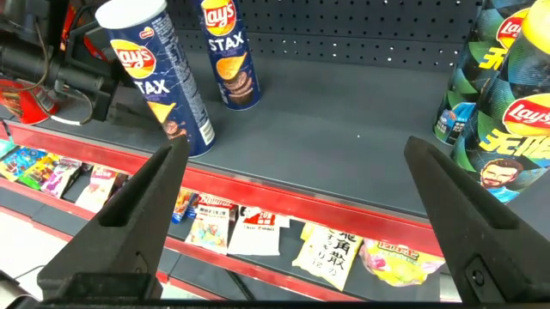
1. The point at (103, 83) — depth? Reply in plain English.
The point at (103, 83) appears at a camera distance of 15.0 inches.
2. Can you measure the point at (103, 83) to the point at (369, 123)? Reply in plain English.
The segment joining the point at (103, 83) and the point at (369, 123) has a length of 14.7 inches.
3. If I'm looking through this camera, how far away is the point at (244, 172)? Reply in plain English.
The distance from the camera to the point at (244, 172) is 15.5 inches.
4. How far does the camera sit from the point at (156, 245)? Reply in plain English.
The depth of the point at (156, 245) is 3.7 inches.
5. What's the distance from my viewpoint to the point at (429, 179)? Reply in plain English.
Along the camera's viewing axis, the point at (429, 179) is 4.3 inches out.
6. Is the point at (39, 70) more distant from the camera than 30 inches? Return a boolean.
False
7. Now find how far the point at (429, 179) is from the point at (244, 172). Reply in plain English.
Measured in 3D, the distance from the point at (244, 172) to the point at (429, 179) is 11.9 inches.
